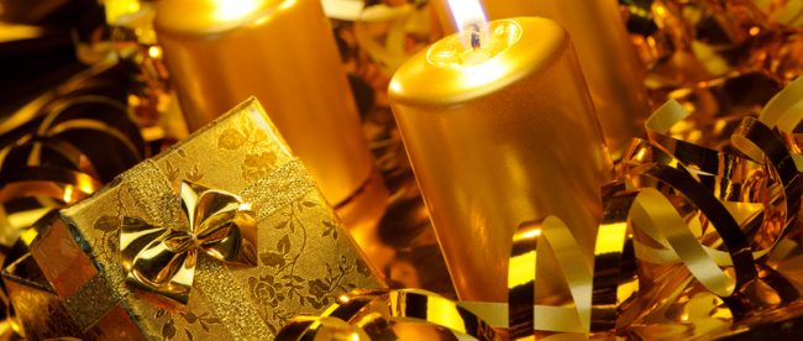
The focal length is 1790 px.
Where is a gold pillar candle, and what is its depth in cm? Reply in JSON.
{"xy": [500, 143], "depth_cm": 55.5}
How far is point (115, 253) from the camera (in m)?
0.57
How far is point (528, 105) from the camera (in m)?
0.55
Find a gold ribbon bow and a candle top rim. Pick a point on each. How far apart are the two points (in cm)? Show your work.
Gold ribbon bow: at (187, 239), depth ≈ 57.0 cm
Candle top rim: at (478, 74), depth ≈ 55.8 cm
Offset in the image plane ≈ 10.6 cm
Depth offset = 57.0 - 55.8 = 1.2 cm
Straight-line distance = √(offset in the image plane² + depth offset²) = √(10.6² + 1.2²) = 10.7 cm
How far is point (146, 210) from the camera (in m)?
0.58
